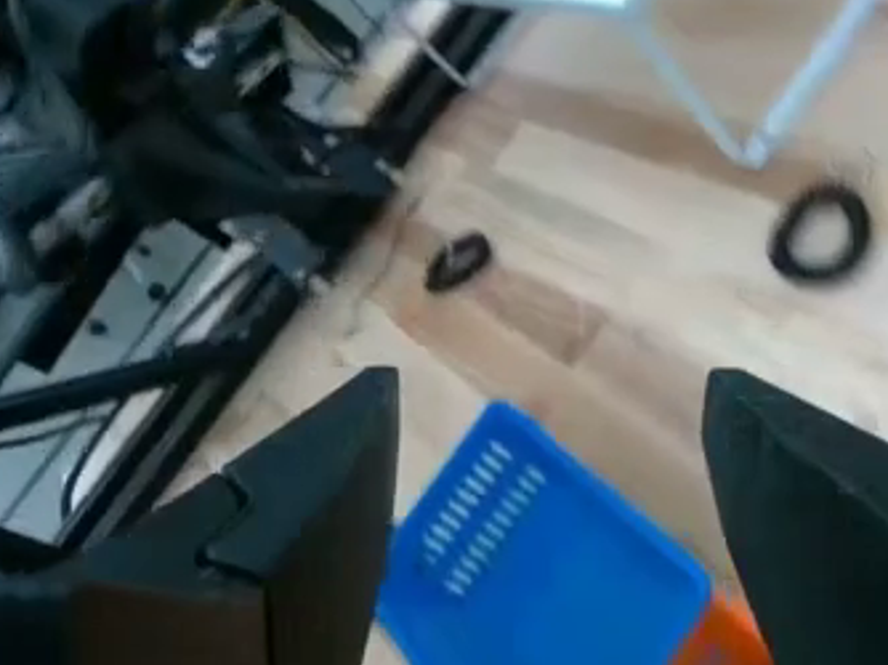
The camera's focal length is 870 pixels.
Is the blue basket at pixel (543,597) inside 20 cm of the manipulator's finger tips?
no
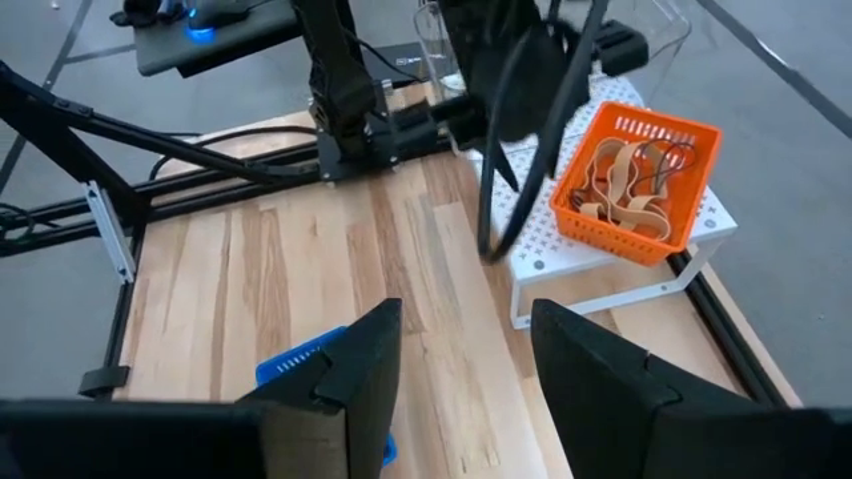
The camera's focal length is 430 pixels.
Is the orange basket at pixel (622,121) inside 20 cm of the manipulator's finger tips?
no
